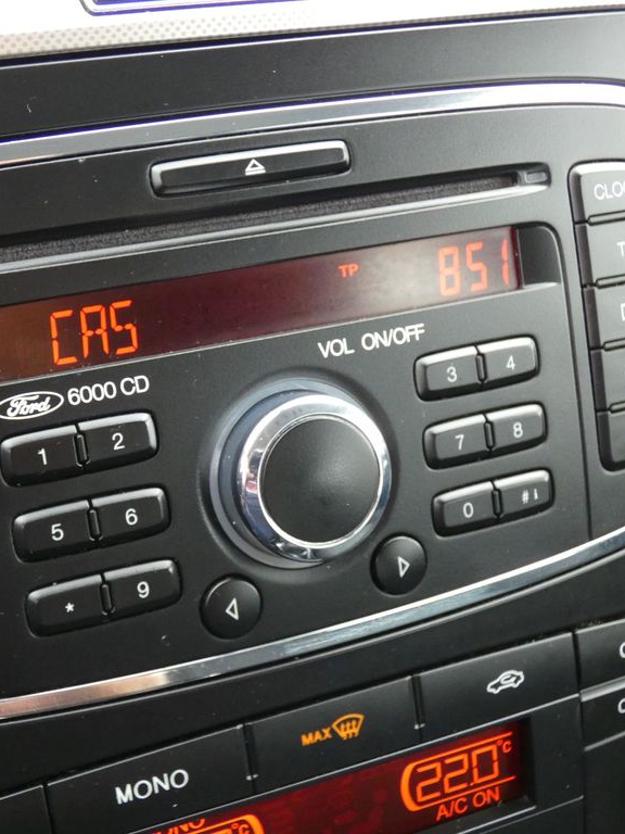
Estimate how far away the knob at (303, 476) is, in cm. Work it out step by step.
Opposite edges: (215, 475), (392, 475)
True span: about 3.7 cm
Span in the image = 392 - 215 = 177 px
Focal length: about 1150 px
Depth = focal length * true span / span in the image = 1150 * 3.7 / 177 = 24.0 cm
